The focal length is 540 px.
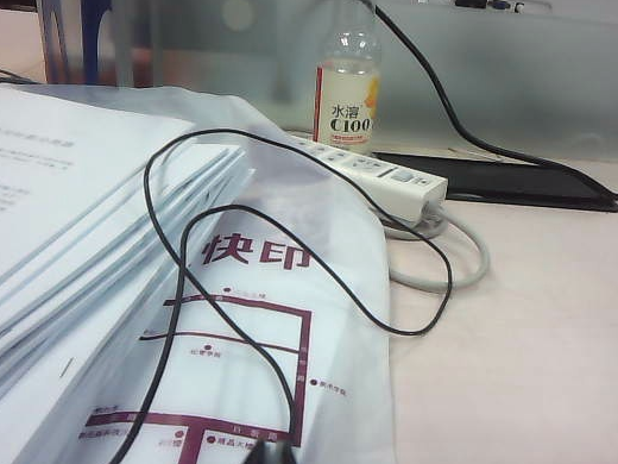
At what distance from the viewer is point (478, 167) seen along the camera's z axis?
2.044 ft

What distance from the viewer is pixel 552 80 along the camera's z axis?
2.131 ft

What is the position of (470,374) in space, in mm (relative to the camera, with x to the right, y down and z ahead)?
(101, 89, 334)

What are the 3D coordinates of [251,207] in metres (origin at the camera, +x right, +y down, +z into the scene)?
(-0.045, -0.019, 0.420)

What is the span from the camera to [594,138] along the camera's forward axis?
0.684m

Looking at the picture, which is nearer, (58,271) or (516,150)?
(58,271)

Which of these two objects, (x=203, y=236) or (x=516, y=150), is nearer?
(x=203, y=236)

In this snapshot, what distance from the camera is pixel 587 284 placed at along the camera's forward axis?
43.4 centimetres

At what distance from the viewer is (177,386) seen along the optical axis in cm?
26.8

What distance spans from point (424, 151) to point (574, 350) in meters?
0.359

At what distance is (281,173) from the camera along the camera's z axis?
452mm

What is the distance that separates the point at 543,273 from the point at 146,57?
0.444m

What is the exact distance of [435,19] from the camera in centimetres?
60.7

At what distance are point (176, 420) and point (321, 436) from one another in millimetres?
69

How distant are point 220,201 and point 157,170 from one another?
0.048 m

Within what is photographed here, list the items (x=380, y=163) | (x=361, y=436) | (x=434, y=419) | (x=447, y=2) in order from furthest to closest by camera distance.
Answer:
(x=447, y=2), (x=380, y=163), (x=434, y=419), (x=361, y=436)

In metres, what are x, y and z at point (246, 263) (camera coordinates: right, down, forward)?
(-0.041, 0.021, 0.359)

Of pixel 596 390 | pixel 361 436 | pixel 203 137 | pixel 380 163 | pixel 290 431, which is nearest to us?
pixel 290 431

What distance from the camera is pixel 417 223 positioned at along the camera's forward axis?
465mm

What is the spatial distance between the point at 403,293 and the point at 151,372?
0.200 metres

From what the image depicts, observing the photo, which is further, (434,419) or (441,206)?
(441,206)

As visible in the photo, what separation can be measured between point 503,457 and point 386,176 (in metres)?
0.260

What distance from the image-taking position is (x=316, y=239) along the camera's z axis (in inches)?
15.62
